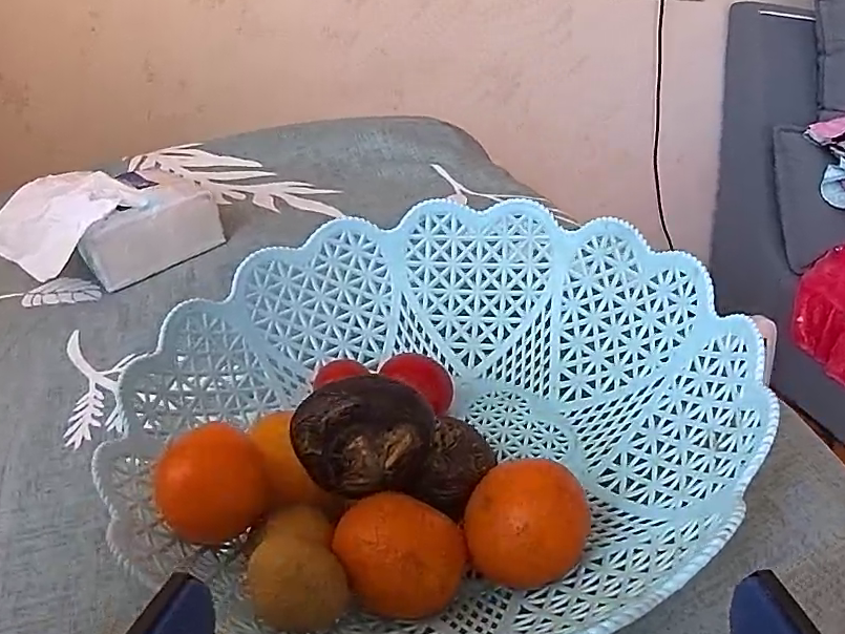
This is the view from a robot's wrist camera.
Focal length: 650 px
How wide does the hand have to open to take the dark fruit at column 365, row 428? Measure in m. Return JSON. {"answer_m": 0.041}
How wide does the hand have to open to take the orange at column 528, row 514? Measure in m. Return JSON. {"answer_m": 0.036}
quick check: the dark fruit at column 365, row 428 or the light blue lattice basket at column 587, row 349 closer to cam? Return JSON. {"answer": "dark fruit"}
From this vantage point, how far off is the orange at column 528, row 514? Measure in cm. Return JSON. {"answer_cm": 17.4}
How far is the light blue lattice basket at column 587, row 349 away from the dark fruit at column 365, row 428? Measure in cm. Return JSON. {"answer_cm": 11.2}
